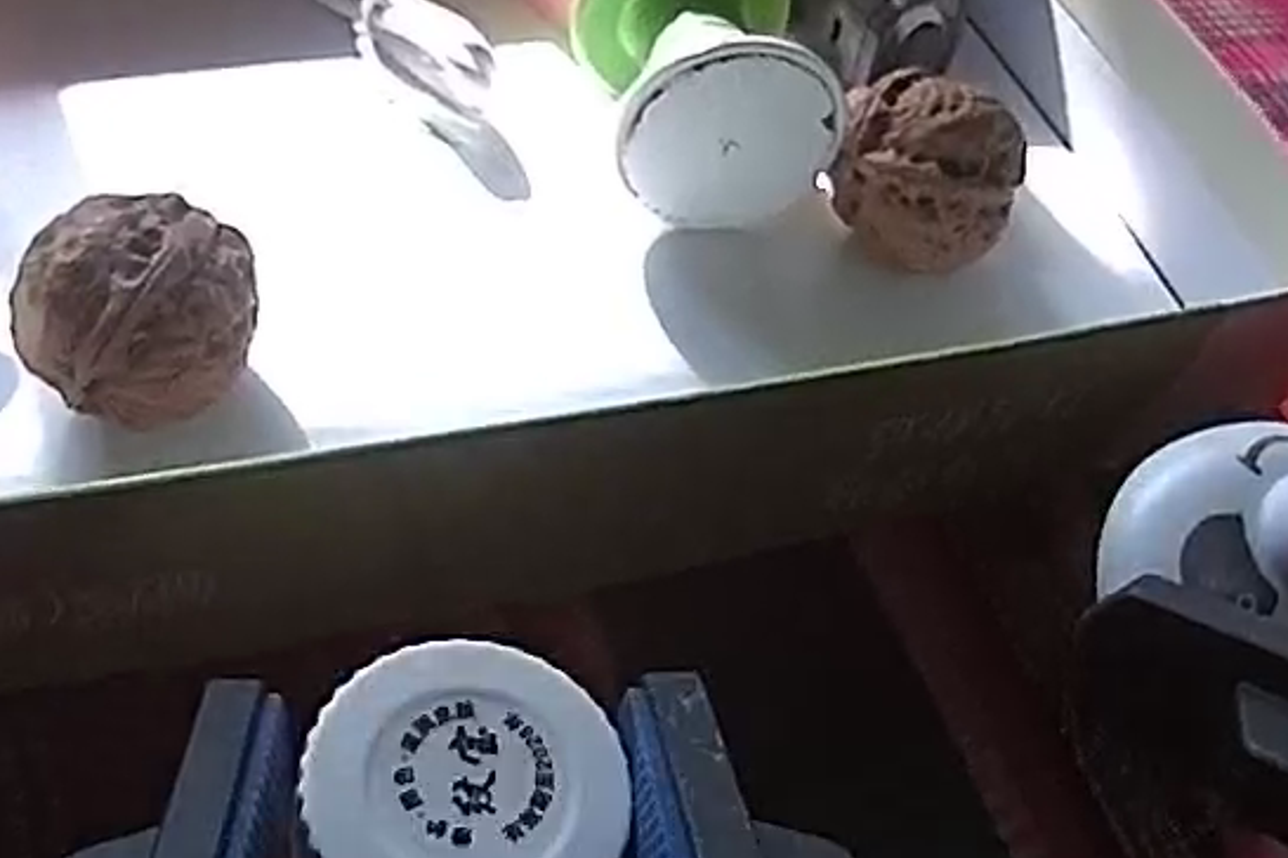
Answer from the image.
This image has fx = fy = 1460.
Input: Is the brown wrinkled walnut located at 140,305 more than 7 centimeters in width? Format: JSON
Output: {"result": false}
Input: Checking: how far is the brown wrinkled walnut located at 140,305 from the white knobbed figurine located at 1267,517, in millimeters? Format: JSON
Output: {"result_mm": 125}
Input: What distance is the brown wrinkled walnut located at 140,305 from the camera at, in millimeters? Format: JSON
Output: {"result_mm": 157}
